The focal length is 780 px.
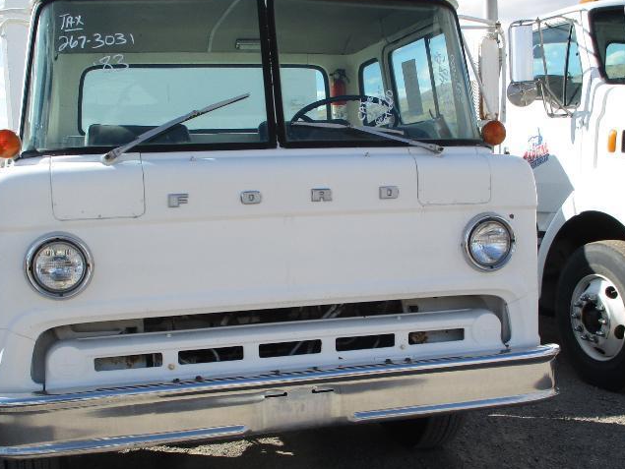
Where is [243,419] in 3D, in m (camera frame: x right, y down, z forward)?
(-0.25, 0.68, 2.83)

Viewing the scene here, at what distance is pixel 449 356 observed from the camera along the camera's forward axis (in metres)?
3.17

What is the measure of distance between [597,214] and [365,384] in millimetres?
3089

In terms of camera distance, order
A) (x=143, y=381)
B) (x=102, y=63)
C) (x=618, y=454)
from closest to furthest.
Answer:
(x=143, y=381) → (x=102, y=63) → (x=618, y=454)

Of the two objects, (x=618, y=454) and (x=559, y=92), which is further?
(x=559, y=92)

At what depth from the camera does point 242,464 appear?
13.4 ft

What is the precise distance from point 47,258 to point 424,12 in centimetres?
220

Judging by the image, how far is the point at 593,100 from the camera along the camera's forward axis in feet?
18.3

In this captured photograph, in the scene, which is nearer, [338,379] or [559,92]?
[338,379]

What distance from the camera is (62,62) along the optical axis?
3.33 metres

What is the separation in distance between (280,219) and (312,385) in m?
0.66

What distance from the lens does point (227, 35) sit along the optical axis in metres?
3.54

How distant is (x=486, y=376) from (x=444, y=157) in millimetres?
938

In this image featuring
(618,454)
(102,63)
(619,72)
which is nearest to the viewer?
(102,63)

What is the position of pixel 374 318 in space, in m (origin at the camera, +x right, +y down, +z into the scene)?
(0.25, 0.34, 3.18)

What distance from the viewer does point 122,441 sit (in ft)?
8.96

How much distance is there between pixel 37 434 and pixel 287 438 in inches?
81.2

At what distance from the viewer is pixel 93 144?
325cm

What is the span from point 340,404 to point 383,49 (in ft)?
6.54

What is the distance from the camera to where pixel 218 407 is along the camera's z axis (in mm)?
2798

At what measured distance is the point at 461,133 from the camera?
3.75 meters

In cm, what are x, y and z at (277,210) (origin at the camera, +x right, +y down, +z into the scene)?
(-14, -9, 304)

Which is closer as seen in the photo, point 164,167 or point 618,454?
point 164,167
